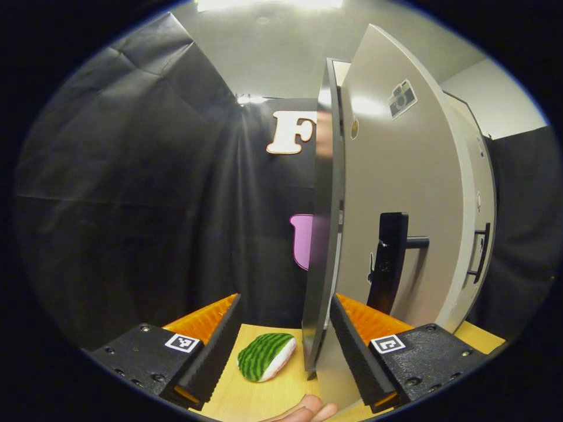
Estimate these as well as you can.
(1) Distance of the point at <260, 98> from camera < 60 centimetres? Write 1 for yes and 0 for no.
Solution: 0
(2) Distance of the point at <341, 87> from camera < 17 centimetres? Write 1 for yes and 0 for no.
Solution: 0
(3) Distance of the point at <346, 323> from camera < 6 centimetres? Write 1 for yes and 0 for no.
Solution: 0
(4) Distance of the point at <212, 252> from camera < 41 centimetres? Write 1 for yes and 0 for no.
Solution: 0
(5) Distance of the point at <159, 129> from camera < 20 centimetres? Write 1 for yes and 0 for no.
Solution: 0
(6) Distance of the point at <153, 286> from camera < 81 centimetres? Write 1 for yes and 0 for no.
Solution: 1
